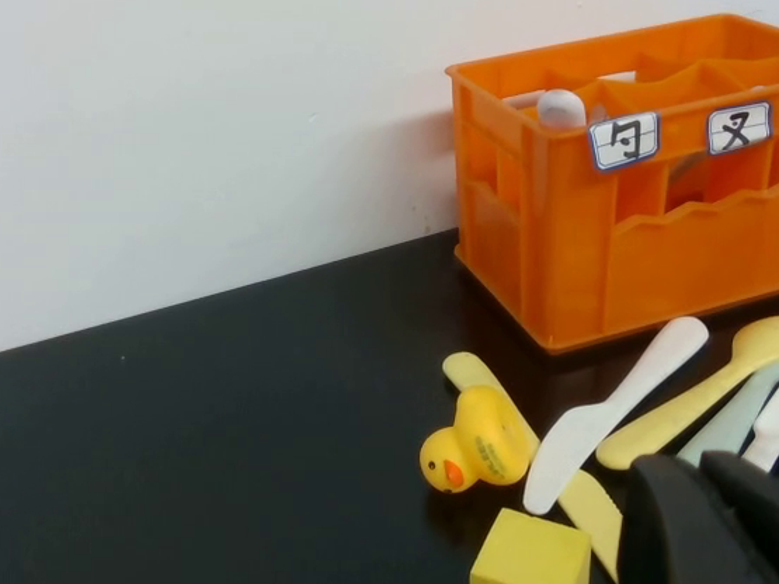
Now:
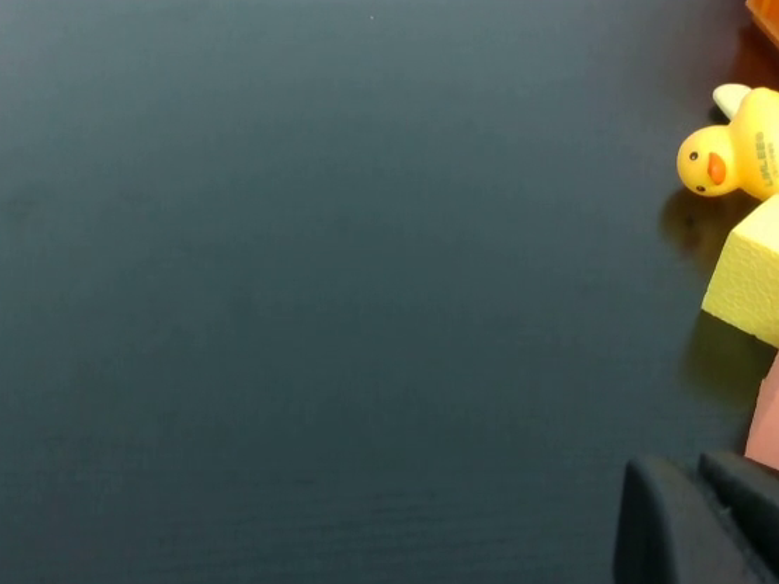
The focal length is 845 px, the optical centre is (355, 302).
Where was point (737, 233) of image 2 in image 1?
[476, 572]
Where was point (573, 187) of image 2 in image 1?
[338, 517]
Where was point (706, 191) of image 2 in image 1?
[452, 491]
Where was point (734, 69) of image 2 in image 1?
[456, 328]
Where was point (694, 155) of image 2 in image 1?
[431, 464]
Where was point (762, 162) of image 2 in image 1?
[488, 462]
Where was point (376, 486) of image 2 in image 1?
out of view
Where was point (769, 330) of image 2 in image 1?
out of view
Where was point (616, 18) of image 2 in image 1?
[348, 296]
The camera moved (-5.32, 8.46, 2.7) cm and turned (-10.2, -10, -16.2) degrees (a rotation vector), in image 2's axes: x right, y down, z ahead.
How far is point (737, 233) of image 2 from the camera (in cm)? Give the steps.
Match in image 1: (476, 572)
Lens distortion: small
Without the rotation = (476, 572) rotated by (10.2, 10, 16.2) degrees = (562, 464)
Shift in y = 464 - 233 = 231 px
Pixels from centre = 464 - 302 = 162 px
Depth = (focal length * move down - pixels from centre * move ahead) / shift = (845 * 8.46 - 162 * 2.7) / 231 = (7148.7 - 437.4) / 231 = 6711.3 / 231 = 29.1 cm
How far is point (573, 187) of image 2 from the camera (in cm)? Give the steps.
Match in image 1: (338, 517)
Lens distortion: small
Without the rotation = (338, 517) rotated by (10.2, 10, 16.2) degrees = (446, 372)
Shift in y = 372 - 187 = 185 px
Pixels from centre = 372 - 302 = 70 px
Depth = (focal length * move down - pixels from centre * move ahead) / shift = (845 * 8.46 - 70 * 2.7) / 185 = (7148.7 - 189) / 185 = 6959.7 / 185 = 37.6 cm
